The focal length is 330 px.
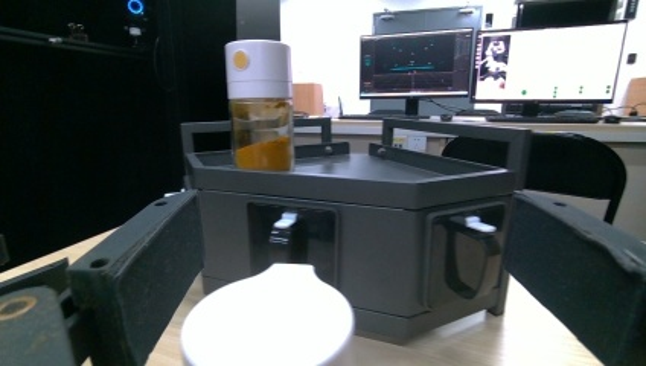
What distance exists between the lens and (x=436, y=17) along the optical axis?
3.511 metres

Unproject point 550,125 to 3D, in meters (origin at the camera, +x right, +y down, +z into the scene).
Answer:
(0.989, -0.248, 1.425)

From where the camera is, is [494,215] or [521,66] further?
[521,66]

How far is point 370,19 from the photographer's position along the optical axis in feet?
12.214

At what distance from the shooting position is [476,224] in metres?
0.199

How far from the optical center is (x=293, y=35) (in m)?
4.110

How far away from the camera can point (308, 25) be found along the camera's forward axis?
4.016m

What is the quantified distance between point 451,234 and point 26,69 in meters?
1.502

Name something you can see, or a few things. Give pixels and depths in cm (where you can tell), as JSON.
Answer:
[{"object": "white cap", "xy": [267, 321]}, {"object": "box", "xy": [381, 229], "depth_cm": 19.8}]

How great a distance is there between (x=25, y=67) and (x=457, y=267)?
4.957ft

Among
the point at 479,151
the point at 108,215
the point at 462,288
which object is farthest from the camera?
the point at 108,215

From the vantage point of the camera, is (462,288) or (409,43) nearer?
(462,288)

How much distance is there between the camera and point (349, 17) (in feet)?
12.483

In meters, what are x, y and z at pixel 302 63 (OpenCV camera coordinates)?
(-0.248, -1.491, 4.129)

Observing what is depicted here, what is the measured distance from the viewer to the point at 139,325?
64mm

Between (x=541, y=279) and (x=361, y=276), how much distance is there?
13.2 centimetres

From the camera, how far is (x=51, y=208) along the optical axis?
4.057 ft

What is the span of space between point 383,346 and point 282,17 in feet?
14.874
